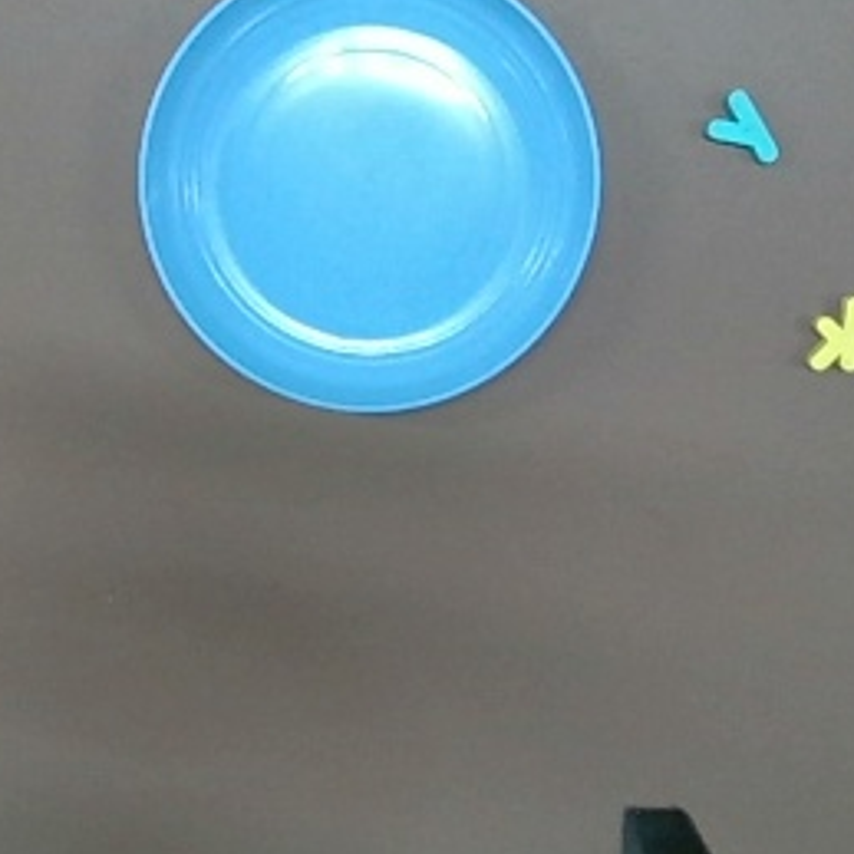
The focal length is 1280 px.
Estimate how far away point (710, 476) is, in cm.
58.6
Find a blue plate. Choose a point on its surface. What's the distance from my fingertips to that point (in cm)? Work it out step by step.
Where the fingertips would meet: pixel (249, 837), depth ≈ 16.4 cm
Blue plate: pixel (367, 173), depth ≈ 56.3 cm
Ahead = object depth - fingertip depth = 56.3 - 16.4 = 39.9 cm
Right of the fingertips ≈ 2.7 cm
Down from the fingertips ≈ -14.2 cm
Distance = √(ahead² + right² + down²) = √(39.9² + 2.7² + (-14.2)²) = 42.4 cm
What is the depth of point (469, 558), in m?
0.600
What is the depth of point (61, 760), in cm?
63.0
